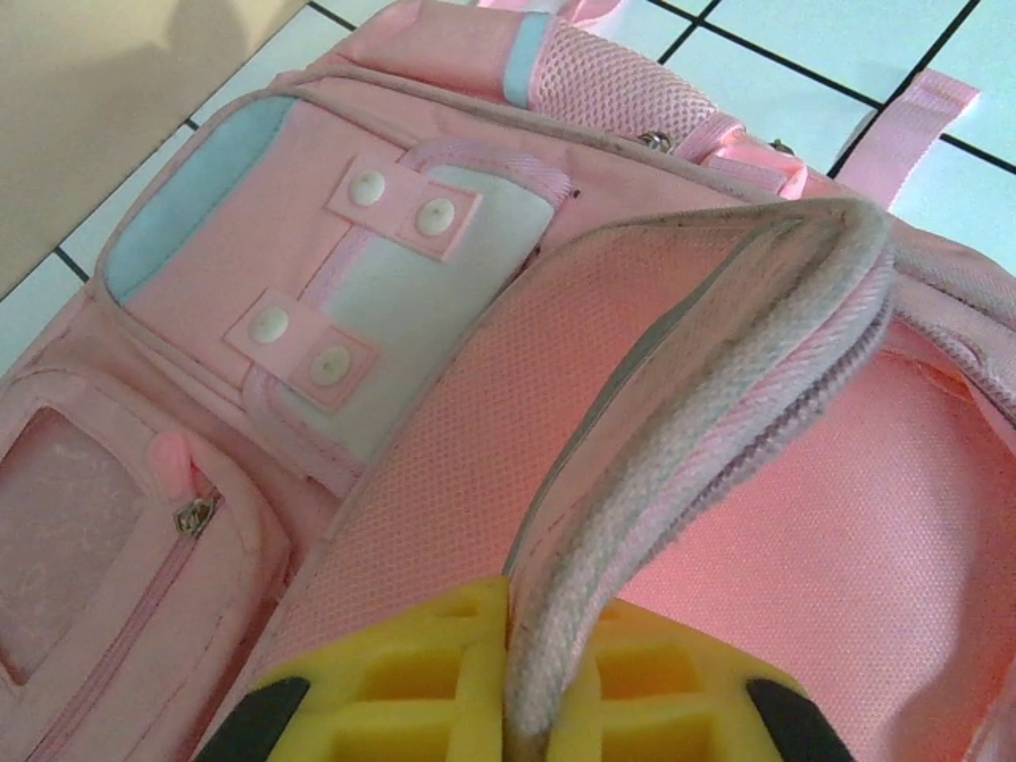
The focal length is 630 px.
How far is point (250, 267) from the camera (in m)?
0.223
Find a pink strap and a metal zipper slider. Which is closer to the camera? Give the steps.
Pink strap: pixel (900, 135), depth ≈ 27.5 cm
Metal zipper slider: pixel (196, 515), depth ≈ 19.9 cm
Compare the depths: 19.9 < 27.5
Closer: metal zipper slider
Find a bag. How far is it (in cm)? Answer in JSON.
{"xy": [294, 472], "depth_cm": 19.8}
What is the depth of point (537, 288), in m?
0.157
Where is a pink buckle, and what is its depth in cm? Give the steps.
Location: (280, 334)
Opposite edges: (279, 378), (322, 315)
Apparent size = √((322 - 279)² + (378 - 315)²) = 76 px
Real size ≈ 2.5 cm
Distance = focal length × real size / apparent size = 630 × 2.5 / 76 = 20.7 cm
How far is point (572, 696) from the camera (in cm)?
6.1
